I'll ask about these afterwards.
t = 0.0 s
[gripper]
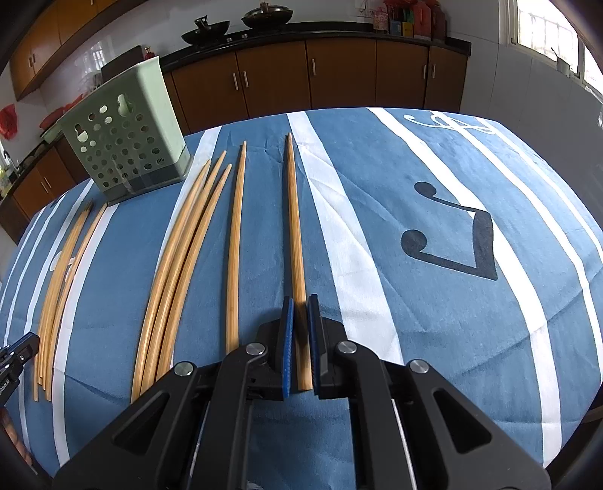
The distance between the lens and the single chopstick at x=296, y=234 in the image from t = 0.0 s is 16.0 cm.
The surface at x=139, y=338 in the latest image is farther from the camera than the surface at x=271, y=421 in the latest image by 2.9 cm.
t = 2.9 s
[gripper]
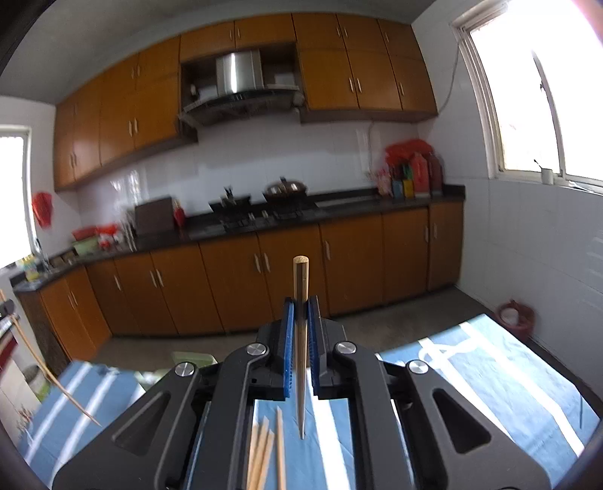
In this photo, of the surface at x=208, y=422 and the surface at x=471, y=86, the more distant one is the surface at x=471, y=86.
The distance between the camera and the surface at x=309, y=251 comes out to 142.2 cm.
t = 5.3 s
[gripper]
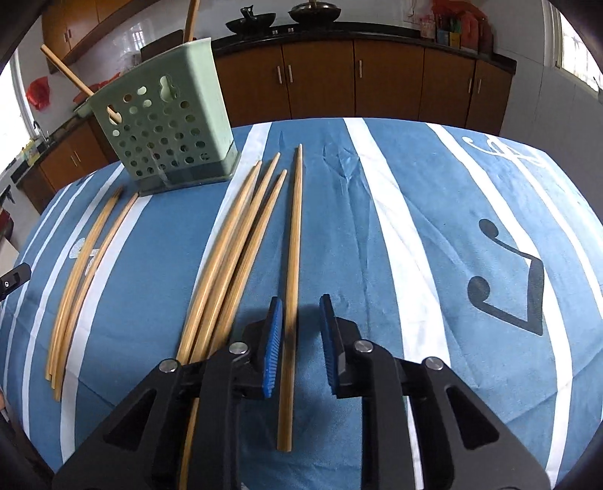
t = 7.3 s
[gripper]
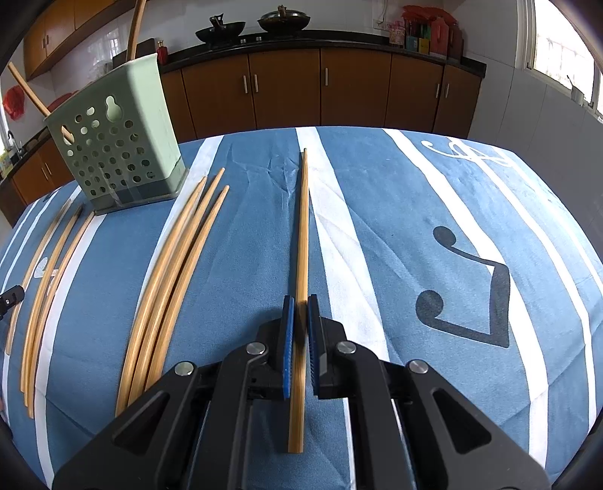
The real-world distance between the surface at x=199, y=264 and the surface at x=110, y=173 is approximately 14.7 cm.
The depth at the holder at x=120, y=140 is 14.4 cm.
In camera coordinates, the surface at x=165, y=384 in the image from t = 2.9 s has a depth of 5.5 cm.
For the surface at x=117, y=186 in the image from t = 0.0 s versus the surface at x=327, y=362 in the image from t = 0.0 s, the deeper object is the surface at x=117, y=186 in the image from t = 0.0 s.
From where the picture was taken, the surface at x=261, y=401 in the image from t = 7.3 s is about 9.5 cm away.
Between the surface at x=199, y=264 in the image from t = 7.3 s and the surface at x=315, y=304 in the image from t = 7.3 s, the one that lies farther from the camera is the surface at x=199, y=264 in the image from t = 7.3 s.
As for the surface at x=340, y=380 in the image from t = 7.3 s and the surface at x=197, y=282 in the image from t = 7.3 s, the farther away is the surface at x=197, y=282 in the image from t = 7.3 s.
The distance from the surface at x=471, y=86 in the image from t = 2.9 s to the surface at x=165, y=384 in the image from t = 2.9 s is 191.4 cm.
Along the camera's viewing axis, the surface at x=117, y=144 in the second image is 126.3 cm out.
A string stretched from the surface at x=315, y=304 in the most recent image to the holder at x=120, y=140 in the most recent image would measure 20.8 cm.
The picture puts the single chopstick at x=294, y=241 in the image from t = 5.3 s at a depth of 15.7 cm.
